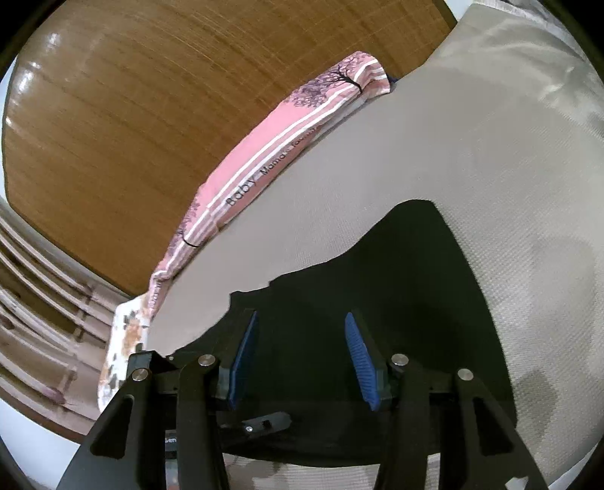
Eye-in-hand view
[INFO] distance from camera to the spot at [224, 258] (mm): 500
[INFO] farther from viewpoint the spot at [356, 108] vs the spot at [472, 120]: spot at [356, 108]
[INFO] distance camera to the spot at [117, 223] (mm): 762
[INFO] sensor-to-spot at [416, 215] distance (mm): 207
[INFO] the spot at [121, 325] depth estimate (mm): 811
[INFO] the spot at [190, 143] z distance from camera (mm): 591
